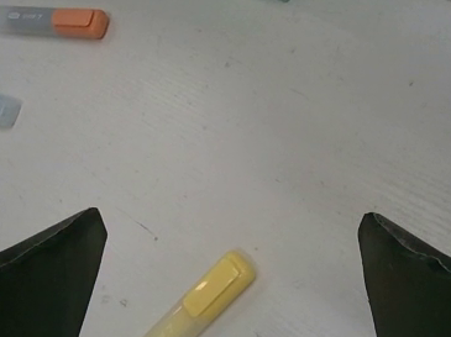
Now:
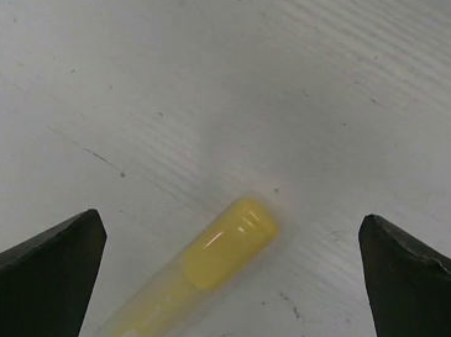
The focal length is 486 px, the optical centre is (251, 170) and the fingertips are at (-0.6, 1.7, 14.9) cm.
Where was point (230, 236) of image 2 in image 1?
[219, 276]
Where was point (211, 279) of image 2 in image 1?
[203, 307]
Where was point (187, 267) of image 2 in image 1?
[186, 300]
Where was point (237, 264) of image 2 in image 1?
[223, 299]
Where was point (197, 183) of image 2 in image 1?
[202, 243]
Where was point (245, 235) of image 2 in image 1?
[231, 275]
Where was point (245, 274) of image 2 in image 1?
[232, 316]
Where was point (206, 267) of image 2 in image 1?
[199, 298]
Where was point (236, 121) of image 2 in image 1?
[231, 199]
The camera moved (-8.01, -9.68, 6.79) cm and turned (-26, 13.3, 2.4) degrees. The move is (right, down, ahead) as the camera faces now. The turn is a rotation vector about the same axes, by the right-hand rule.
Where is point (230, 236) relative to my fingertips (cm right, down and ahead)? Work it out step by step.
Same point in image 1: (219, 276)
Lens distortion: small
With the camera's turn undone = (219, 276) rotated by (26, -13.3, -2.4) degrees = (99, 54)
Disparity in y = 54 − 236 = -182 px
Pixels from centre = 54 − 170 = -116 px
Depth = (focal length × move down − pixels from centre × move ahead) / disparity = (486 × (-9.68) − (-116) × 6.79) / (-182) = (-4704.48 − (-787.64)) / (-182) = -3916.84 / (-182) = 21.5 cm
Right of the camera = (x − centre x) × depth / focal length = (230 − 251) × 21.5 / 486 = -0.9 cm
Down from the camera = (y − centre y) × depth / focal length = (236 − 170) × 21.5 / 486 = 2.9 cm
From the fingertips = (right, down, depth) − fingertips = (-0.9, 2.9, 21.5) − (-0.6, 1.7, 14.9) = (-0.3, 1.2, 6.6) cm
Would the fingertips close on that exact spot? no
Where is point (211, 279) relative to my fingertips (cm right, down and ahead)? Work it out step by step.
Same point in image 1: (203, 307)
Lens distortion: small
With the camera's turn undone = (203, 307) rotated by (26, -13.3, -2.4) degrees = (86, 87)
Disparity in y = 87 − 279 = -192 px
Pixels from centre = 87 − 170 = -83 px
Depth = (focal length × move down − pixels from centre × move ahead) / disparity = (486 × (-9.68) − (-83) × 6.79) / (-192) = (-4704.48 − (-563.57)) / (-192) = -4140.91 / (-192) = 21.6 cm
Right of the camera = (x − centre x) × depth / focal length = (211 − 251) × 21.6 / 486 = -1.8 cm
Down from the camera = (y − centre y) × depth / focal length = (279 − 170) × 21.6 / 486 = 4.8 cm
From the fingertips = (right, down, depth) − fingertips = (-1.8, 4.8, 21.6) − (-0.6, 1.7, 14.9) = (-1.2, 3.1, 6.7) cm
Would the fingertips close on that exact spot? no
